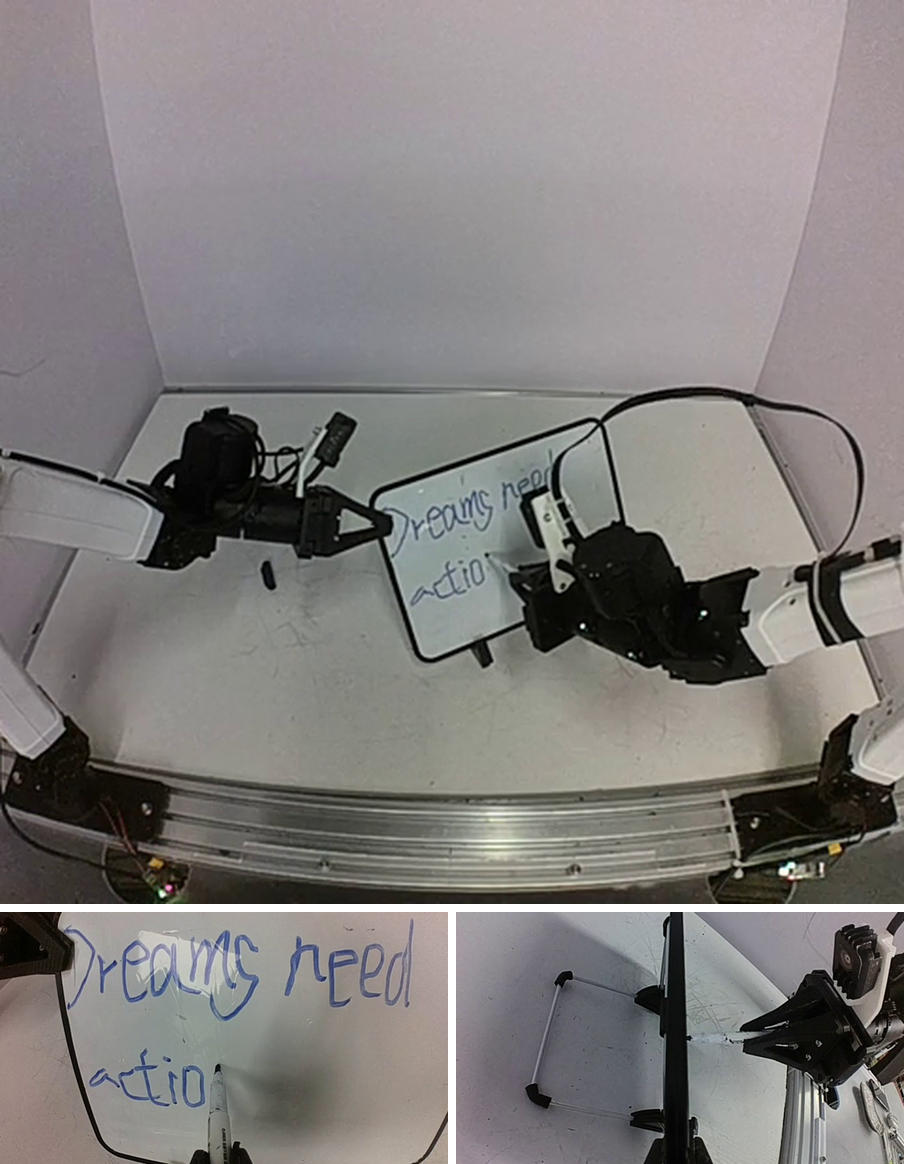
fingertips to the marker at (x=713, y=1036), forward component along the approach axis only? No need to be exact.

approximately 12cm

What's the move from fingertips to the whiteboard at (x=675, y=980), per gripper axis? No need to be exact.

left by 0cm / up by 6cm / forward by 2cm

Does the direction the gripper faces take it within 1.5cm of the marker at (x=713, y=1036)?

no

